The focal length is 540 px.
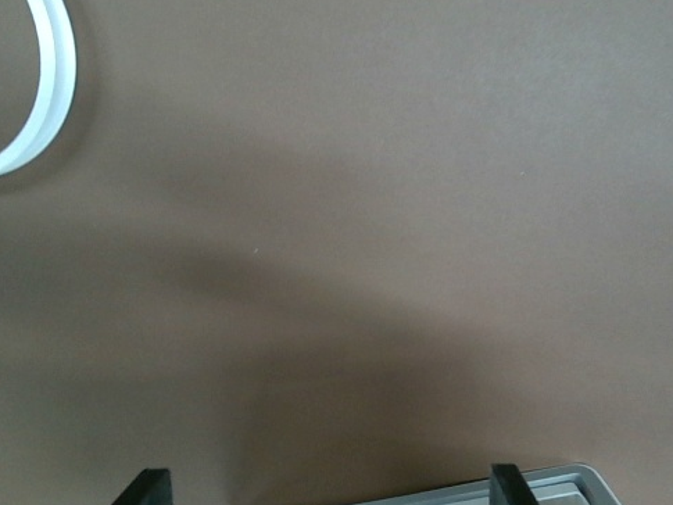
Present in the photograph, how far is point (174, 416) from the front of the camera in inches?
15.20

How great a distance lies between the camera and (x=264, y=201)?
342 millimetres

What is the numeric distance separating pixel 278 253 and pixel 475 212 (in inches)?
5.08

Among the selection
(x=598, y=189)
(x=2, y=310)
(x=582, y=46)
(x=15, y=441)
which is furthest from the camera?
(x=15, y=441)

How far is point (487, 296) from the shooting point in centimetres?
35.4

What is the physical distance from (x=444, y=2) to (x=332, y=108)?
8.8 cm

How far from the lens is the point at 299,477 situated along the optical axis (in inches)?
15.64

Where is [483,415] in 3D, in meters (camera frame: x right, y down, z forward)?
(0.107, 0.118, 0.379)

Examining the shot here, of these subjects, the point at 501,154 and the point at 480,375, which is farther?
the point at 480,375

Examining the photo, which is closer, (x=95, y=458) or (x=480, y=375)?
(x=480, y=375)

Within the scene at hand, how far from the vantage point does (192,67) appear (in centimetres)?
32.3

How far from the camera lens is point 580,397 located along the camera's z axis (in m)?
0.37

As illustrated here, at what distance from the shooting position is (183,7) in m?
0.31

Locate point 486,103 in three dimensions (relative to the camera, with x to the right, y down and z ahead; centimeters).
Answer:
(9.0, -9.0, 32.2)

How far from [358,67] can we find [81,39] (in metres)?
0.16

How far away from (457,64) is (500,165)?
66 mm

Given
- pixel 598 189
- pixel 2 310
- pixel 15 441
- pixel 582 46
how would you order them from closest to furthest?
pixel 582 46
pixel 598 189
pixel 2 310
pixel 15 441

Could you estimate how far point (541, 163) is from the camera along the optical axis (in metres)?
0.33

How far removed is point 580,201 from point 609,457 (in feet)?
0.65

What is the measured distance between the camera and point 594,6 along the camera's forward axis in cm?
30.5

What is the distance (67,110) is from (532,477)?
1.304ft

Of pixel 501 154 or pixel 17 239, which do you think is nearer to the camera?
pixel 501 154

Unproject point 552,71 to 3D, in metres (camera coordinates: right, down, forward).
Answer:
(0.129, -0.108, 0.316)
